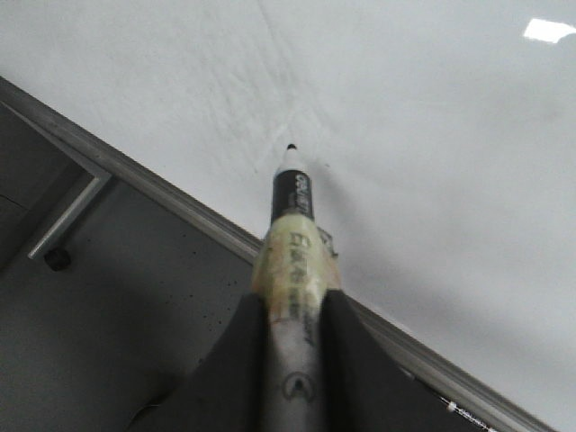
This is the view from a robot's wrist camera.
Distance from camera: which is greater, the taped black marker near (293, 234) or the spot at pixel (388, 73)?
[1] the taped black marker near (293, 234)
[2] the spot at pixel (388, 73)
[2]
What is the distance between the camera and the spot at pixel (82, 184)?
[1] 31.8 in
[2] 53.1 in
[2]
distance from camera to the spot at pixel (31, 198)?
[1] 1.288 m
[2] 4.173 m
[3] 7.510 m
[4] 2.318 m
[1]
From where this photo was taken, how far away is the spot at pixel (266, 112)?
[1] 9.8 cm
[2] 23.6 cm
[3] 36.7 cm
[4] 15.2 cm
[2]
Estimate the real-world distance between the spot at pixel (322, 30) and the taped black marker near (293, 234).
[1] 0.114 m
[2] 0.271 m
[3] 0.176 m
[1]
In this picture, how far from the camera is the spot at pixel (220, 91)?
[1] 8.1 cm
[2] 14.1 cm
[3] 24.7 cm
[3]
